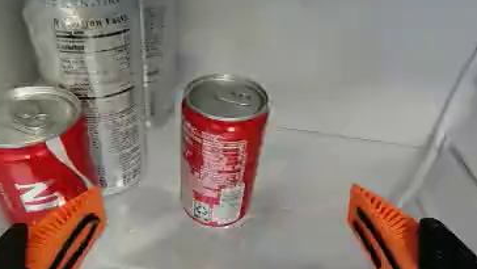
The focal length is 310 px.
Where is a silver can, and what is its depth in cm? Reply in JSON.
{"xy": [80, 15], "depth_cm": 17.1}
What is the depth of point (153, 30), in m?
0.269
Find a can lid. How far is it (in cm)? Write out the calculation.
Pixel: (220, 96)
Edge pixels: (184, 97), (267, 97)
Size in pixels = 267 - 184 = 83 px
Physical size ~ 5.4 cm
Depth = focal length * physical size / size in pixels = 310 * 5.4 / 83 = 20.2 cm
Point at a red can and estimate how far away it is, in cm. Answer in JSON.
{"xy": [28, 133], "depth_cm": 16.1}
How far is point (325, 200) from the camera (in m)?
0.426
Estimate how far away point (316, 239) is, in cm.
42.5
